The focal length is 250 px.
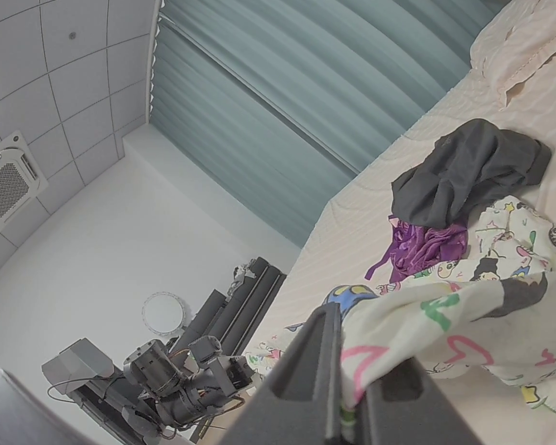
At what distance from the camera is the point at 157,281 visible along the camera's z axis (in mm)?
3027

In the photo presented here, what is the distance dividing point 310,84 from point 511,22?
1.408 meters

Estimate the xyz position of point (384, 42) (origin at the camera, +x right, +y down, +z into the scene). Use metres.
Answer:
(0.623, -1.120, 1.191)

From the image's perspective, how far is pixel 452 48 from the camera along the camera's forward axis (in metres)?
0.983

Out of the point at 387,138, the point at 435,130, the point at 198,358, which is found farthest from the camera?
the point at 387,138

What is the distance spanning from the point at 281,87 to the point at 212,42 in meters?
0.805

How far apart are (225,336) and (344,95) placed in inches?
102.41

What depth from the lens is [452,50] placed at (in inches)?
39.04

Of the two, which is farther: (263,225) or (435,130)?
(263,225)

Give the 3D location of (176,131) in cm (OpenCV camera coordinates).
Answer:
(-136.3, -112.7, 309.7)

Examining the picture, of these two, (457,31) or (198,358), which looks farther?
(457,31)

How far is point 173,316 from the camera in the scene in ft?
9.572

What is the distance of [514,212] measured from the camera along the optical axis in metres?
0.294

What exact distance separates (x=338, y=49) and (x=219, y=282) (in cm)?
289.5

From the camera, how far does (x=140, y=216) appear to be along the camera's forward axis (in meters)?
3.225

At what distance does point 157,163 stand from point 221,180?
2.929ft

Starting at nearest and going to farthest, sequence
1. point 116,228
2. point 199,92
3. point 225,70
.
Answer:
1. point 225,70
2. point 199,92
3. point 116,228

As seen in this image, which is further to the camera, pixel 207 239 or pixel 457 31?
pixel 207 239

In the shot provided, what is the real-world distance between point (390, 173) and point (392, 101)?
0.723 metres

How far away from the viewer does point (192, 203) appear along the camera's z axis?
10.486 feet

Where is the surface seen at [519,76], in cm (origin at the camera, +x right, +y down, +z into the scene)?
(65.9, -38.9, 39.9)

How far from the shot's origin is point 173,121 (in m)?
3.009

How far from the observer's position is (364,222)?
1032 mm
